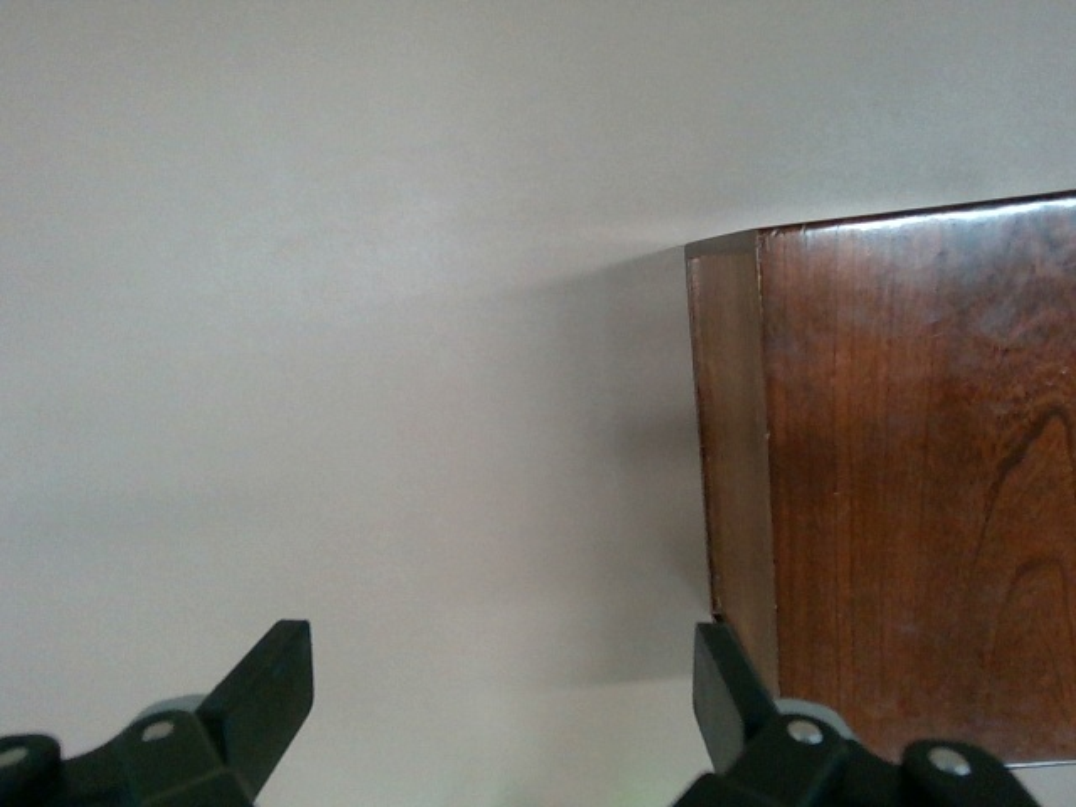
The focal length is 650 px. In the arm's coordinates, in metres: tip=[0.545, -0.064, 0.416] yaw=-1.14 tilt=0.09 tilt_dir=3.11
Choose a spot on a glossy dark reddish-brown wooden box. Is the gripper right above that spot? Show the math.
Glossy dark reddish-brown wooden box: pixel (886, 357)
Where the gripper would land: (550, 400)
Gap right in the picture ≈ 0.191 m
Gap up in the picture ≈ 0.054 m
Picture right, in the arm's axes = (cos(yaw), sin(yaw)) = (cos(-1.14), sin(-1.14)) = (0.418, -0.909)
Picture up, in the arm's axes = (-sin(yaw), cos(yaw)) = (0.909, 0.418)
Move = gap right × picture right + gap up × picture up = 0.191 × (0.418, -0.909) + 0.054 × (0.909, 0.418) = (0.129, -0.151) m
Target = tip + move = (0.545, -0.064) + (0.129, -0.151) = (0.674, -0.215) m
Distance to move = √(0.129² + (-0.151)²) = 0.199 m
Lined up (within 0.02 m)? 0.199 ≥ 0.02, so no
